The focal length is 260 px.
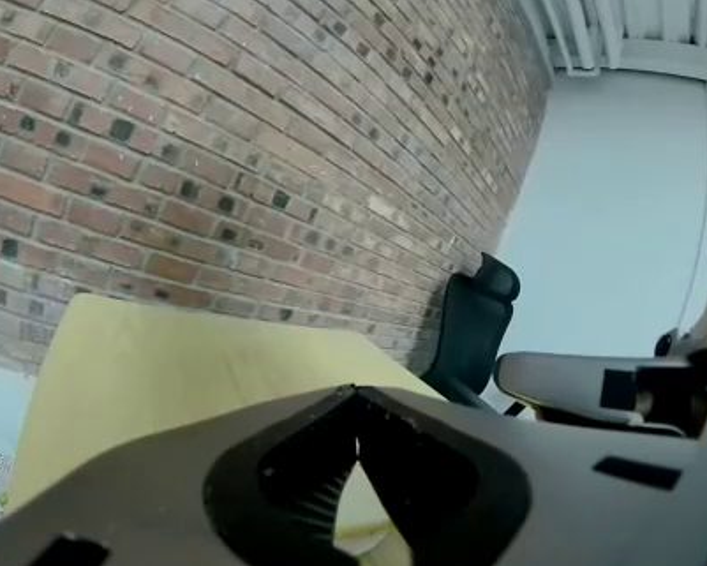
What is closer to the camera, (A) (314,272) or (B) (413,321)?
(A) (314,272)

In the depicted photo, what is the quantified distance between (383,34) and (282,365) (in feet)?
2.970

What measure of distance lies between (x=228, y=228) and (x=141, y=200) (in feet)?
0.669

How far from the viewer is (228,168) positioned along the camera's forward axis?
21.06 inches

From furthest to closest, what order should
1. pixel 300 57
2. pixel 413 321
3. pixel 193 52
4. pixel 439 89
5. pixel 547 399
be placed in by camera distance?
pixel 413 321 > pixel 439 89 > pixel 300 57 > pixel 193 52 > pixel 547 399

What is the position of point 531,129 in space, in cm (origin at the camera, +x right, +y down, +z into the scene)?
(112.5, -93.6, 131.4)

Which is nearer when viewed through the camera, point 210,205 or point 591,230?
point 210,205

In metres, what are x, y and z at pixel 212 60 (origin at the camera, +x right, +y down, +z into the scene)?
(-0.303, -0.462, 0.410)

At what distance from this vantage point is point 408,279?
1087mm

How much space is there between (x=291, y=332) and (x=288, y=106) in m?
0.531

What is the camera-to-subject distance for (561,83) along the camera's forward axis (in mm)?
1285

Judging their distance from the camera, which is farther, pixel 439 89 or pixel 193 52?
pixel 439 89

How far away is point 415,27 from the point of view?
2.058 ft

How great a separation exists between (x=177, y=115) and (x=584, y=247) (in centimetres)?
179.4

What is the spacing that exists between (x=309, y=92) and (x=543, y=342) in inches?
61.42

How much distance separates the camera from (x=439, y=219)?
106.4 cm

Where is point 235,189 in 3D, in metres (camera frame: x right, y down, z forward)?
(-0.277, -0.214, 0.565)

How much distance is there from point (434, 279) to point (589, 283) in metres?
0.868

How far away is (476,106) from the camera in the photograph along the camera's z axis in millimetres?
938

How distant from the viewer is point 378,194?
81.8 centimetres

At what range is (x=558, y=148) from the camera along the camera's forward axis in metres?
1.307

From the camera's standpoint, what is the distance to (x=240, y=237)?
2.037ft

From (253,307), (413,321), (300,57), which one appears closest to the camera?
(300,57)
